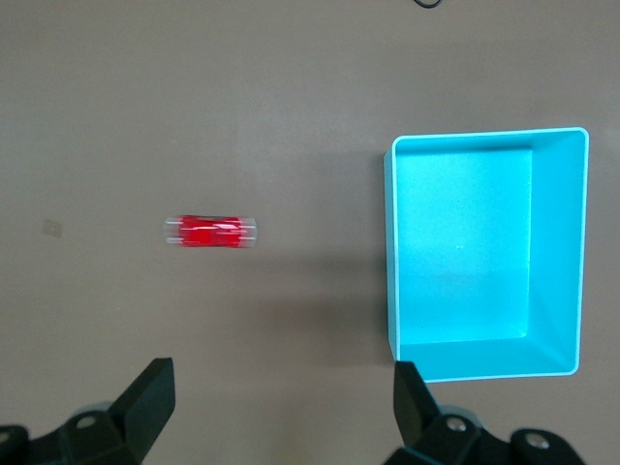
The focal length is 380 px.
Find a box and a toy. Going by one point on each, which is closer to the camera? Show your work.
Box: pixel (484, 137), depth ≈ 46.7 cm
Toy: pixel (210, 232), depth ≈ 56.5 cm
Depths: 46.7 < 56.5
Closer to the camera: box
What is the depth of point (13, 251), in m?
0.568
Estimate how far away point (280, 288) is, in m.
0.577
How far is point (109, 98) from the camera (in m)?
0.540
